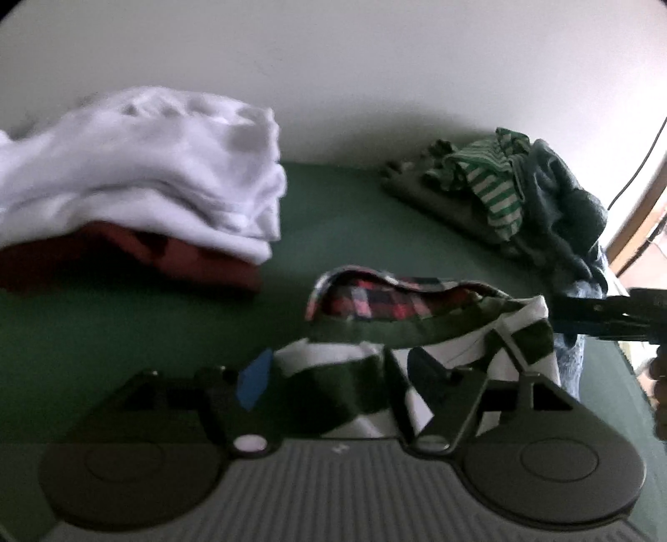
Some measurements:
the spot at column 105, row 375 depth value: 14 cm
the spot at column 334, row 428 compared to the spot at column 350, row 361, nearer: the spot at column 334, row 428
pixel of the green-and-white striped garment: column 346, row 388
